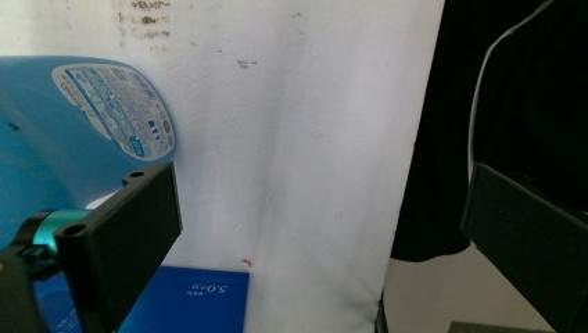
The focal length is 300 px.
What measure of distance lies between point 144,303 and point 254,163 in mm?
148

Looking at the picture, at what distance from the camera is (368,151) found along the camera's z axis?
28.4 centimetres

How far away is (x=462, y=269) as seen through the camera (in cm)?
116.2

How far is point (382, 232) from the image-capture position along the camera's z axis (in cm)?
30.7

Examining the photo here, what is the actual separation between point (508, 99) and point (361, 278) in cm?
26.7

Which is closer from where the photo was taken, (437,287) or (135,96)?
(135,96)

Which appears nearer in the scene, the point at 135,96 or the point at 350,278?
the point at 135,96

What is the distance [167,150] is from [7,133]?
135 mm

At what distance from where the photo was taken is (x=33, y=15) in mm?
234

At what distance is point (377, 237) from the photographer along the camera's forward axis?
1.011 ft

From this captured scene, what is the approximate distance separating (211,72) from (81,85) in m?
0.113

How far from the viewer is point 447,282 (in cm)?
117.0

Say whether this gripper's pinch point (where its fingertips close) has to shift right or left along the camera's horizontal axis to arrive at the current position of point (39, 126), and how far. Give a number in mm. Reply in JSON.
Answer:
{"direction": "left", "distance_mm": 110}

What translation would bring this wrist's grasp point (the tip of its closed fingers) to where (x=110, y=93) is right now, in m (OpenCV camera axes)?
(-0.121, -0.046, 0.069)

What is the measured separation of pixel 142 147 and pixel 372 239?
22.9 centimetres

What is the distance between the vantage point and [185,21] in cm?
24.3

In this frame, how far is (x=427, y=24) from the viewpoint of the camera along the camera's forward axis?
259mm

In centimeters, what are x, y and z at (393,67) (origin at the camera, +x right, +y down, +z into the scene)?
(8.8, -8.8, 26.6)

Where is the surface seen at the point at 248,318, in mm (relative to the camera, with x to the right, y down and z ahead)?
(-48, 162, 320)

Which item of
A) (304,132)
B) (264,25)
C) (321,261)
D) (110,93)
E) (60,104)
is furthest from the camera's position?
(321,261)

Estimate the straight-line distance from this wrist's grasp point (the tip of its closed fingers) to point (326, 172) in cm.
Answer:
17.6

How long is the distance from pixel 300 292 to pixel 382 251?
0.096m

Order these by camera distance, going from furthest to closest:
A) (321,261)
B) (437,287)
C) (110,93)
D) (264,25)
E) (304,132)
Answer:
1. (437,287)
2. (321,261)
3. (304,132)
4. (264,25)
5. (110,93)

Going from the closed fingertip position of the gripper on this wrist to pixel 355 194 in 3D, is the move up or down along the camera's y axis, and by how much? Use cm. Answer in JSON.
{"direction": "down", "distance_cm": 2.6}

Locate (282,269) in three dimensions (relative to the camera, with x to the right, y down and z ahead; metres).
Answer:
(-0.012, 0.106, 0.308)

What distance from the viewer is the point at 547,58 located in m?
0.325

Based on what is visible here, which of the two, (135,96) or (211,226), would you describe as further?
(211,226)
